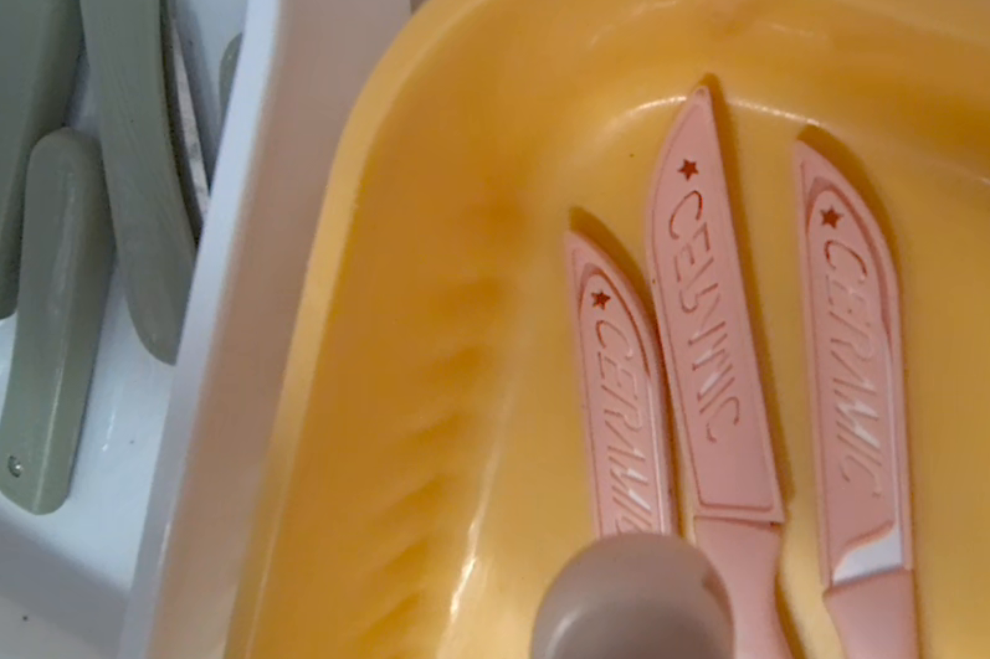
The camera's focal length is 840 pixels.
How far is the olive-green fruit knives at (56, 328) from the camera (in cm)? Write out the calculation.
Actual size: about 10.2 cm
Opposite edges: (35, 513), (80, 135)
Size in the image = sqrt((80 - 35)^2 + (513 - 135)^2) = 381 px
Depth = focal length * actual size / size in the image = 840 * 10.2 / 381 = 22.5 cm
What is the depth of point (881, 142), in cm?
17.1
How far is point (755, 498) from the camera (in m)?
0.187
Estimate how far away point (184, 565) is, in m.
0.165
